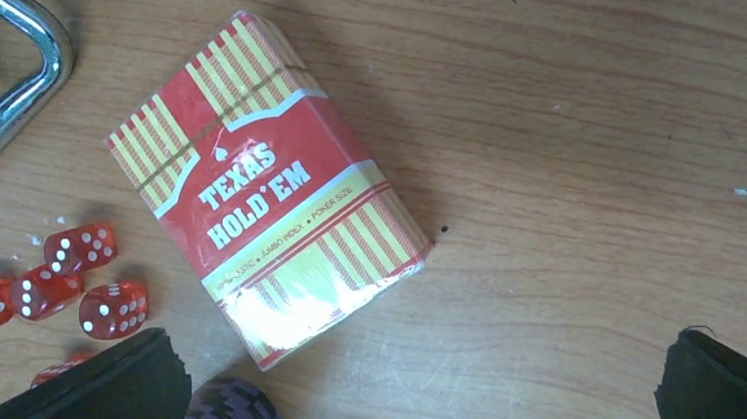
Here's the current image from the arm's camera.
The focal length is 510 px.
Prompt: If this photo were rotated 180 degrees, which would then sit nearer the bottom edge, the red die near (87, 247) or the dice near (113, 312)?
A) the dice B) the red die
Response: B

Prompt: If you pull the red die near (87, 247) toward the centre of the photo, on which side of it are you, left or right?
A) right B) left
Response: A

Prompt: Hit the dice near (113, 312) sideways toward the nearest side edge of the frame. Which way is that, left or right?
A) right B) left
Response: B

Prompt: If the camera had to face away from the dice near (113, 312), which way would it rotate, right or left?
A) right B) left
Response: A

